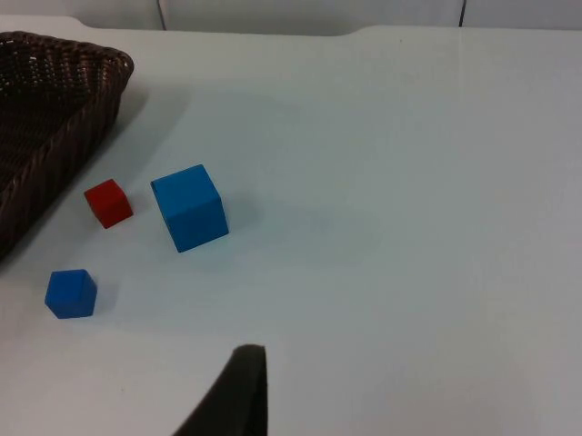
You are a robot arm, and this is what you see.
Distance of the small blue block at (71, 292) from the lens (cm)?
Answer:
The depth is 44.2 cm.
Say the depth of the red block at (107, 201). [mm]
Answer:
That's 506 mm.
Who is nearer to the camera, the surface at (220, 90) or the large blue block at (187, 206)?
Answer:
That's the large blue block at (187, 206).
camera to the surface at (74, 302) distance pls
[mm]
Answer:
Somewhere near 439 mm.
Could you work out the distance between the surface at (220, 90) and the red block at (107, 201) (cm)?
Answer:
About 21.9 cm, straight-line.
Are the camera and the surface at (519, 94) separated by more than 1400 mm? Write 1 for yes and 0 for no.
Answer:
0
